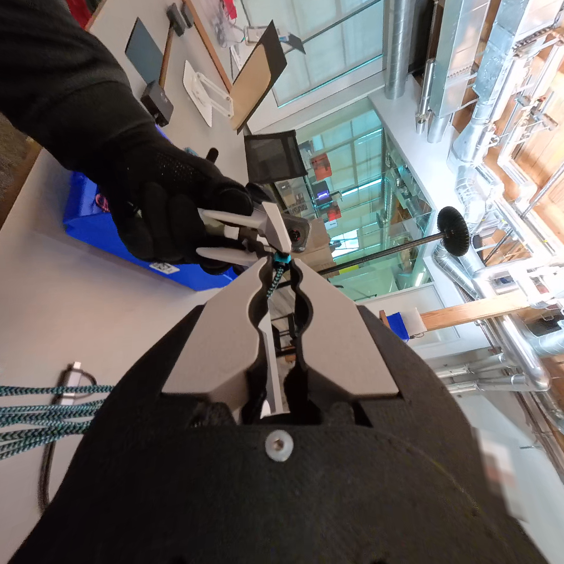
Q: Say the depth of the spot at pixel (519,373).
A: About 2716mm.
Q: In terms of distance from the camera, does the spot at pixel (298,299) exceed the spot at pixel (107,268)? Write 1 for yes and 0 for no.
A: 0
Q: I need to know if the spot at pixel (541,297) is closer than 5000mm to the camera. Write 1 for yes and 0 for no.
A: 1
